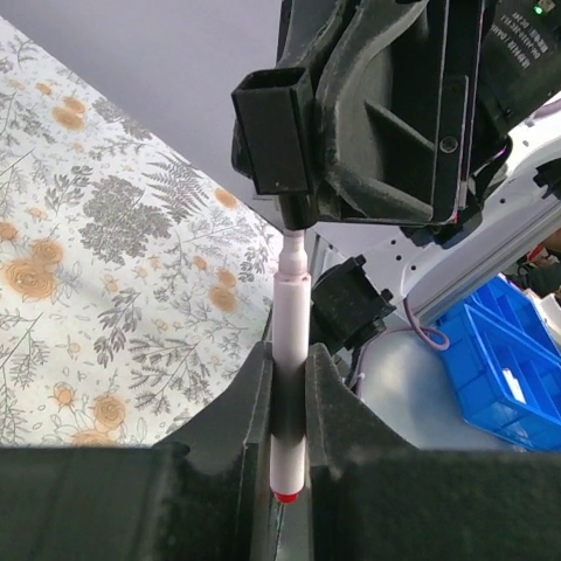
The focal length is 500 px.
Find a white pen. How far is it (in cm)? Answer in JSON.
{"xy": [293, 286], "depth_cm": 11.6}
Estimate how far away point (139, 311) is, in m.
0.51
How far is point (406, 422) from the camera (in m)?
0.70
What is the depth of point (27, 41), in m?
0.69
